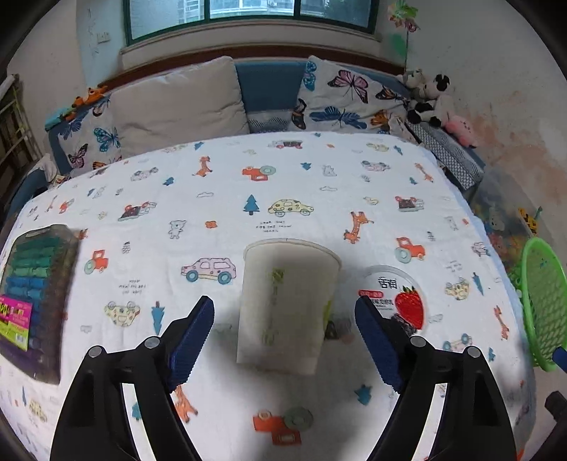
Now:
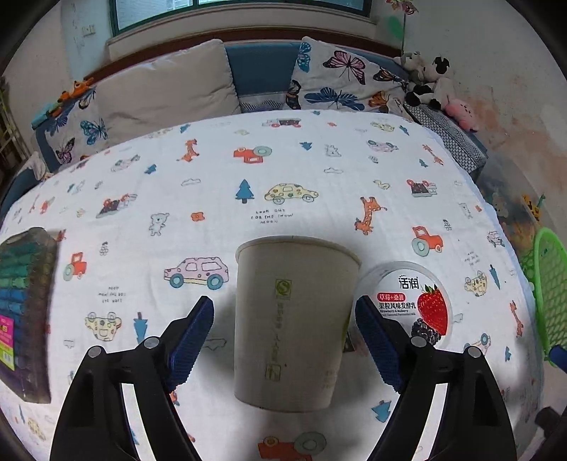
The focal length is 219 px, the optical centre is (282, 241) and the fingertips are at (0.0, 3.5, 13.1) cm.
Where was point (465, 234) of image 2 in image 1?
[449, 245]
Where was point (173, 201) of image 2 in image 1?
[189, 211]
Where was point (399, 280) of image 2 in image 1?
[379, 281]
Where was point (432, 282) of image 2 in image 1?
[410, 284]
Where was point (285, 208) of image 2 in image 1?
[285, 220]
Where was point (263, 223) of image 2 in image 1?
[266, 232]
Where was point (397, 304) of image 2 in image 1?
[376, 300]
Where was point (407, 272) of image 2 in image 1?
[387, 275]
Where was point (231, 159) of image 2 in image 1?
[240, 176]
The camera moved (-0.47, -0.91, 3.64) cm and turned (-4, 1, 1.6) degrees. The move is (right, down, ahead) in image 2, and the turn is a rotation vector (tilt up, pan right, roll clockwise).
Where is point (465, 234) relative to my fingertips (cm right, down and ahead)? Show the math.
Match in image 1: (449, 245)
Lens distortion: too large to triangulate
Depth ≈ 19.7 cm
Right of the camera ≈ 22.2 cm
Down from the camera ≈ -0.8 cm
From the fingertips = (right, down, depth) − fingertips = (22.2, -0.8, 19.7) − (0.0, 3.5, 13.1) = (22.2, -4.3, 6.6) cm
Would closing now pinch that exact spot? no
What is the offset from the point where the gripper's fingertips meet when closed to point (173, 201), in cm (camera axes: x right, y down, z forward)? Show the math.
Match in image 1: (189, 211)
Lens distortion: too large to triangulate
Depth ≈ 20.0 cm
Right of the camera ≈ -11.2 cm
Down from the camera ≈ -4.0 cm
From the fingertips = (right, down, depth) − fingertips = (-11.2, -4.0, 20.0) − (0.0, 3.5, 13.1) = (-11.2, -7.5, 6.9) cm
Would closing now pinch that exact spot? no
